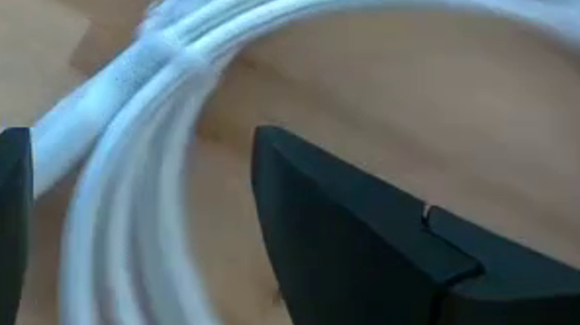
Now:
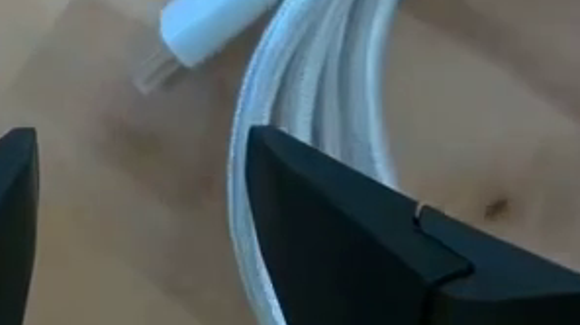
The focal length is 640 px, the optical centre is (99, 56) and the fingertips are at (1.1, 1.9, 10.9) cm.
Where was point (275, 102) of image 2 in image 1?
[99, 220]
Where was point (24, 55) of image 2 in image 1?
out of view
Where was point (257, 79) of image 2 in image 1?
[82, 205]
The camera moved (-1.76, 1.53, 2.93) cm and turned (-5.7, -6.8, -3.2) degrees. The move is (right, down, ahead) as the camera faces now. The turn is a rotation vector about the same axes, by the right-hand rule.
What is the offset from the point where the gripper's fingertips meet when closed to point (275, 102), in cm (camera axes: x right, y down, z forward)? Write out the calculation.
Same point in image 1: (99, 220)
Lens distortion: small
With the camera's turn undone = (99, 220) rotated by (5.7, 6.8, 3.2) degrees = (167, 156)
Shift in x = 167 - 275 = -108 px
Pixels from centre = 167 - 99 = 68 px
Depth = (focal length * move right - pixels from centre * move ahead) / shift = (640 * (-1.76) - 68 * 2.93) / (-108) = (-1126.4 - 199.24) / (-108) = -1325.64 / (-108) = 12.3 cm
Right of the camera = (x - centre x) * depth / focal length = (275 - 99) * 12.3 / 640 = 3.4 cm
Down from the camera = (y - centre y) * depth / focal length = (102 - 56) * 12.3 / 640 = 0.9 cm
Offset = (right, down, depth) - fingertips = (3.4, 0.9, 12.3) - (1.1, 1.9, 10.9) = (2.3, -1.0, 1.4) cm
Would closing now pinch that exact spot? no
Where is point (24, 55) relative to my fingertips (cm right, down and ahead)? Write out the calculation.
Same point in image 1: out of view, so can't triangulate
Estimated depth ~ 14.3 cm
Right of the camera = (x - centre x) * depth / focal length = (24 - 99) * 14.3 / 640 = -1.7 cm
Down from the camera = (y - centre y) * depth / focal length = (55 - 56) * 14.3 / 640 = 0.0 cm
Offset = (right, down, depth) - fingertips = (-1.7, 0.0, 14.3) - (1.1, 1.9, 10.9) = (-2.8, -1.9, 3.4) cm
Would closing now pinch that exact spot? no
